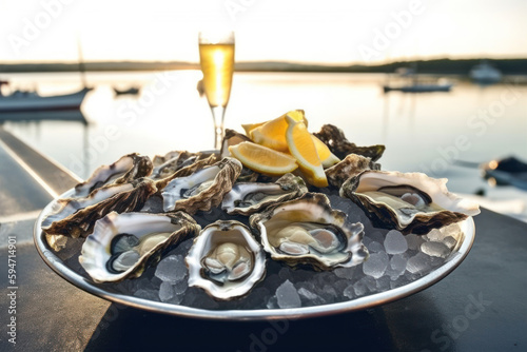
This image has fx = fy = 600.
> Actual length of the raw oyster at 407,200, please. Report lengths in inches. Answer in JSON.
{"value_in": 4.6}
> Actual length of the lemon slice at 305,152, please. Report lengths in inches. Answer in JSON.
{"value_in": 2.9}
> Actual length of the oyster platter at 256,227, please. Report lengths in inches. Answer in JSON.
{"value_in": 13.3}
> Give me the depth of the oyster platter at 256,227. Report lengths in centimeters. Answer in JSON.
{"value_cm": 45.0}
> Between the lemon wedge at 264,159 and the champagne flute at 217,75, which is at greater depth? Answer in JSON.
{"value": "champagne flute"}
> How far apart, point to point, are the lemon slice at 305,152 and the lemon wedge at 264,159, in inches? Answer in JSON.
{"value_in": 1.5}
